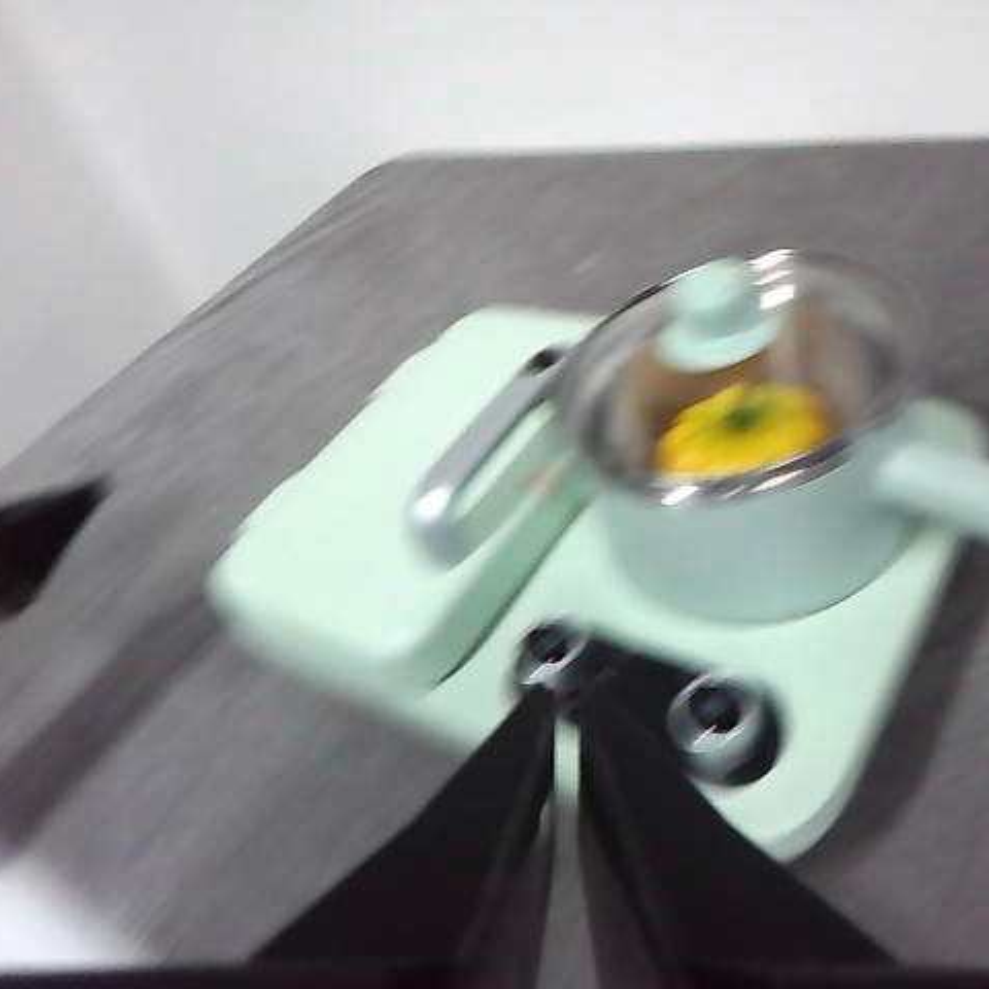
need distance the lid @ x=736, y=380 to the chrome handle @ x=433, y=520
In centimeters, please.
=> Estimated: 15.6 centimeters.
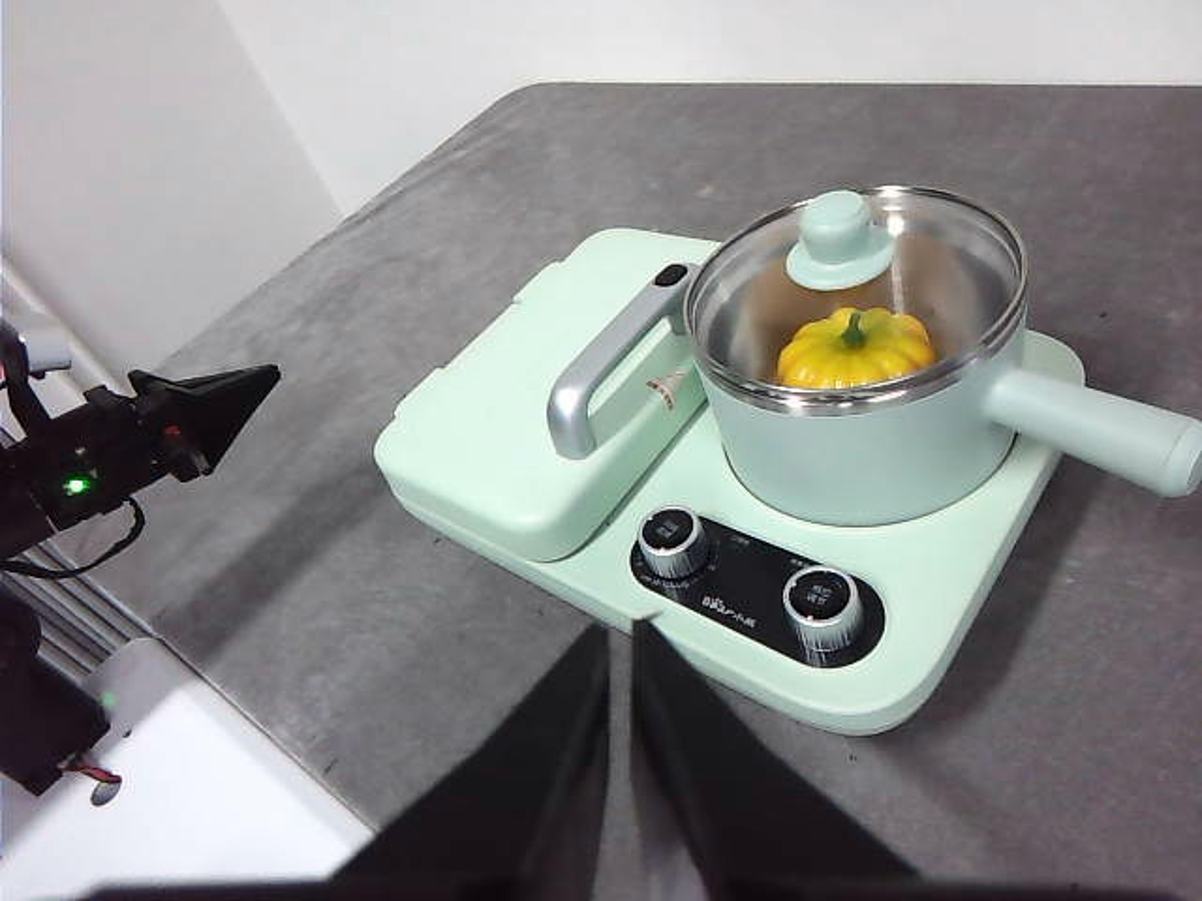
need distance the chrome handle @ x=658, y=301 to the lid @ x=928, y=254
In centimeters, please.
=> Estimated: 14.3 centimeters.
